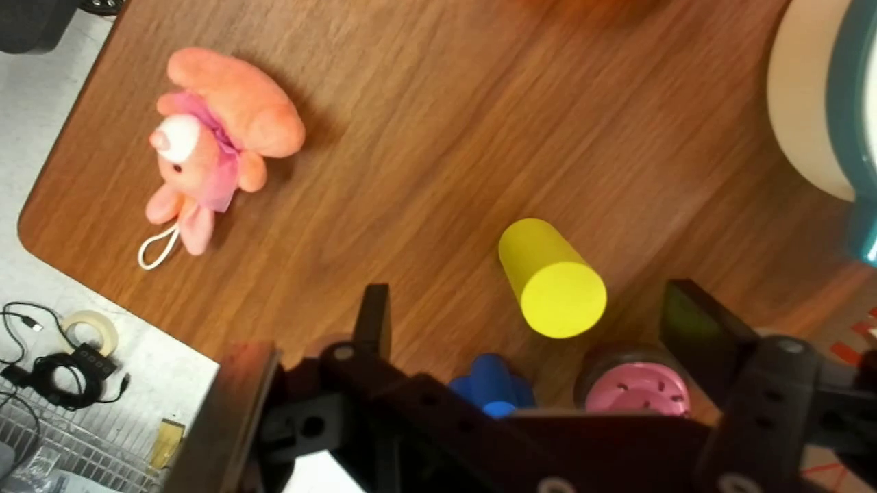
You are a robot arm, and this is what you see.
The yellow cylinder at [558, 288]: how wide?
[A] 5 cm [B] 17 cm [C] 9 cm [D] 3 cm
D

What's the distance to the yellow cylinder at [558, 288] from the camera position?
[A] 10 cm [B] 17 cm
B

